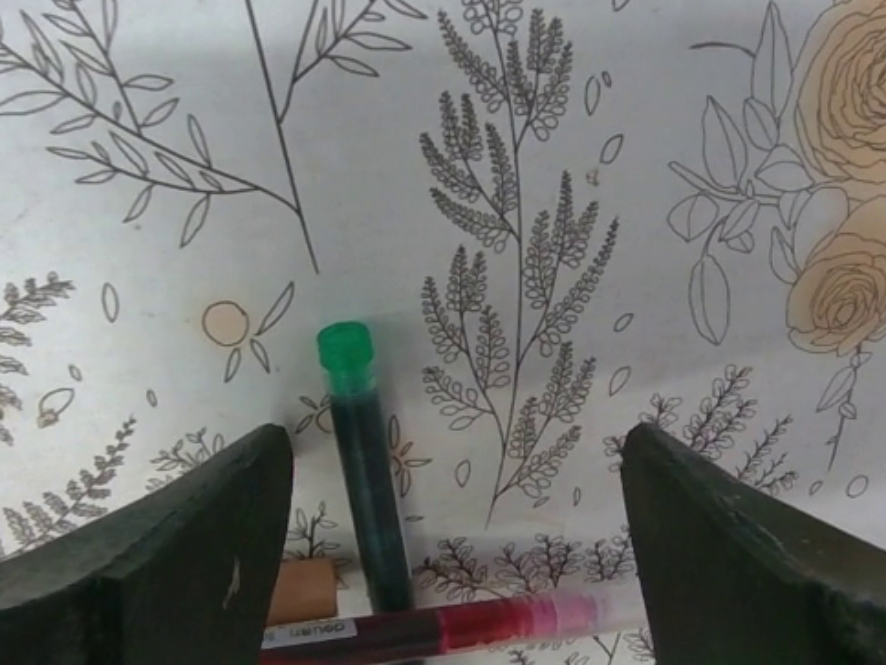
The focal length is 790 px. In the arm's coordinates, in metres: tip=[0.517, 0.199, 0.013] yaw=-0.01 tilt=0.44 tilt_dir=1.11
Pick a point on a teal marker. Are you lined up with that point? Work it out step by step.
Teal marker: at (346, 354)
Going straight down, the gripper lands at: (447, 414)
Offset right in the image ≈ -0.018 m
Offset up in the image ≈ 0.020 m
Image right, in the arm's axes = (cos(yaw), sin(yaw)) = (cos(-0.01), sin(-0.01)) = (1.000, -0.010)
Image up, in the arm's axes = (-sin(yaw), cos(yaw)) = (0.010, 1.000)
Move = offset right * image right + offset up * image up = -0.018 * (1.000, -0.010) + 0.020 * (0.010, 1.000) = (-0.018, 0.020) m
New position = tip + move = (0.517, 0.199) + (-0.018, 0.020) = (0.499, 0.219) m
Length of the move = sqrt((-0.018)^2 + 0.020^2) = 0.027 m
Lined up (within 0.02 m)? 0.027 >= 0.02, so no
